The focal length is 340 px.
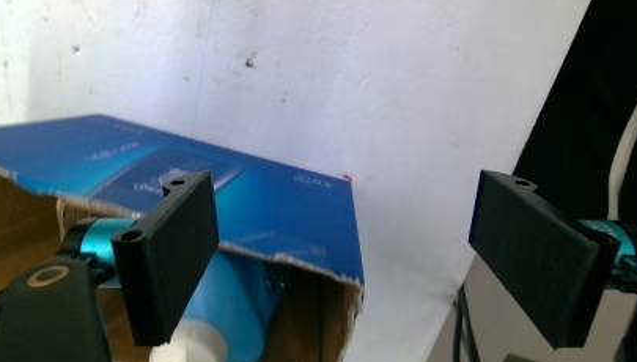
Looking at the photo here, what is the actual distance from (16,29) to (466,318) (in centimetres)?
50.4

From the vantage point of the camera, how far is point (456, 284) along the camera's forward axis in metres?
0.355

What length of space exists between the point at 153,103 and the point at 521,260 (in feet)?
1.032

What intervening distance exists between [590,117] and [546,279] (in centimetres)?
44.5

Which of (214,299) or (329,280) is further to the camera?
(329,280)

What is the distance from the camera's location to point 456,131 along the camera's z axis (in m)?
0.309

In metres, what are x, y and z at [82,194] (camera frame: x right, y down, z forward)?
(-0.116, 0.007, 0.166)

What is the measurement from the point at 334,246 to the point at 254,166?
12.6 centimetres

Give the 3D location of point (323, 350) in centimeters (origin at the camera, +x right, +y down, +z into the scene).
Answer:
(0.3, 11.5, 23.1)

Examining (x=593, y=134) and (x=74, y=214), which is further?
(x=593, y=134)

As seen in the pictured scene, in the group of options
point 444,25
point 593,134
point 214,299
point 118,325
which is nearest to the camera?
point 214,299

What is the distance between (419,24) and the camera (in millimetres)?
284

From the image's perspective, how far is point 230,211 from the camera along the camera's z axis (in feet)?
0.643

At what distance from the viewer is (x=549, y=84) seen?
29.4cm

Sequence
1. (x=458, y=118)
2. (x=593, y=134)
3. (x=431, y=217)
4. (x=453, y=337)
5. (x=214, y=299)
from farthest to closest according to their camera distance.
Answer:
(x=593, y=134), (x=453, y=337), (x=431, y=217), (x=458, y=118), (x=214, y=299)

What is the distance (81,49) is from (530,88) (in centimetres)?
39.5

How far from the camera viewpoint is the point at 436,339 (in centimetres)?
37.6

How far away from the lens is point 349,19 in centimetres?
28.4

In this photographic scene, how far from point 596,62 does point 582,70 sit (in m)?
0.015

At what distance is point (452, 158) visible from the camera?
0.316 m

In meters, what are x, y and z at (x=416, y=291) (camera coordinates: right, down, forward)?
(0.102, 0.117, 0.359)

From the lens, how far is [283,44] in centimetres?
29.1

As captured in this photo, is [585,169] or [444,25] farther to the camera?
[585,169]
